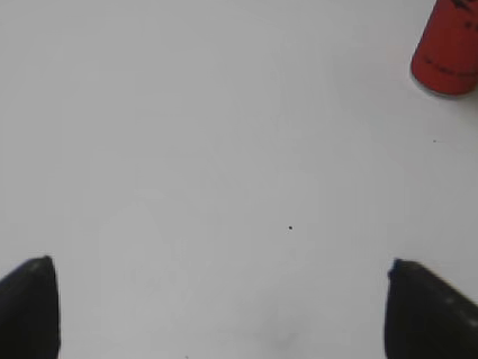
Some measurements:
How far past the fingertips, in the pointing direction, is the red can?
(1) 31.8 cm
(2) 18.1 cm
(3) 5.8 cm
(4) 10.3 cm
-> 1
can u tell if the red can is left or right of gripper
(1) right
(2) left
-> 1
